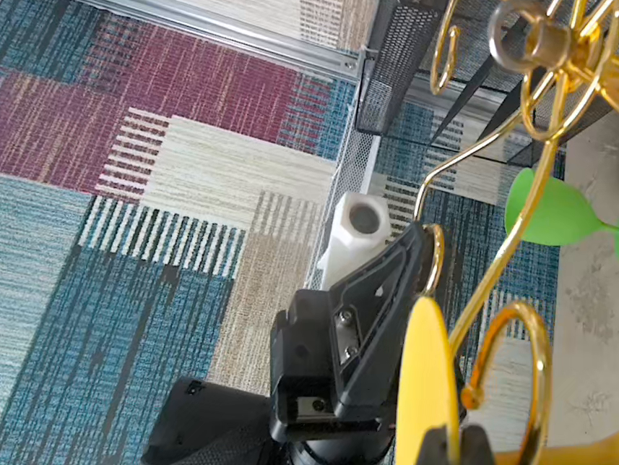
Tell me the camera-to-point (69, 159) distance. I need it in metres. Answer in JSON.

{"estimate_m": 0.830}

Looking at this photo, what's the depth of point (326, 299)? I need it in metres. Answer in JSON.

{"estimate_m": 0.273}

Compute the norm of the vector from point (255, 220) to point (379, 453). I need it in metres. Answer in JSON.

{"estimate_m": 0.589}

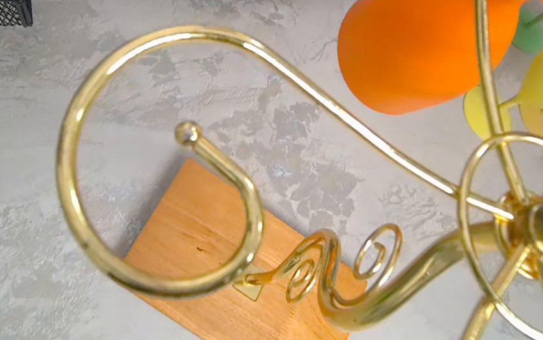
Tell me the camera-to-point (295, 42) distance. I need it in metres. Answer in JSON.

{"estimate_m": 0.505}

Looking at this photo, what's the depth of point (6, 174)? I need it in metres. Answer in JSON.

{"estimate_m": 0.373}

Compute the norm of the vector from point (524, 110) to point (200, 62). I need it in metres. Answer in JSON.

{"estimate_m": 0.452}

